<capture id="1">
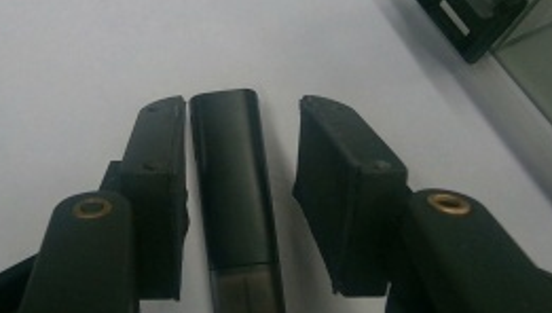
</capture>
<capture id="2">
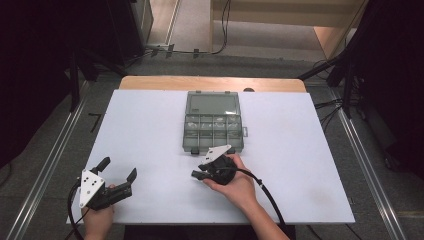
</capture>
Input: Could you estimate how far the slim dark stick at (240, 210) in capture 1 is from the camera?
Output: 4.0 in
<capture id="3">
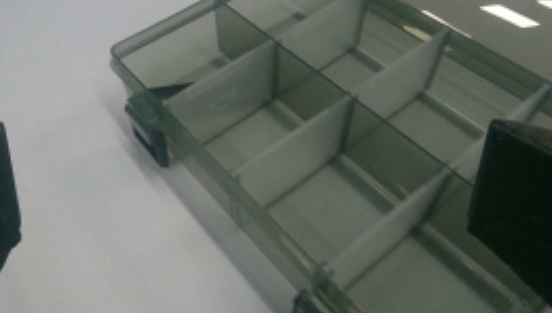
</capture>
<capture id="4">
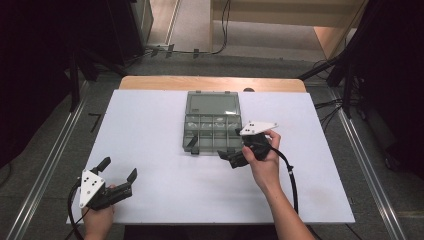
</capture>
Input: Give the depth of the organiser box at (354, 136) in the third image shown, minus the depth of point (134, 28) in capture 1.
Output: 3.0 in
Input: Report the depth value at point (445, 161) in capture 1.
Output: 4.9 in
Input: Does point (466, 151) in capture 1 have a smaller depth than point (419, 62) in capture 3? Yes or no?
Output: yes
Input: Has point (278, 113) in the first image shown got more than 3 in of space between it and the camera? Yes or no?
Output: yes
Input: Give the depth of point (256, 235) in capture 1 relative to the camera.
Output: 4.1 in
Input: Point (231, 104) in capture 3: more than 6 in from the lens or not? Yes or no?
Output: yes
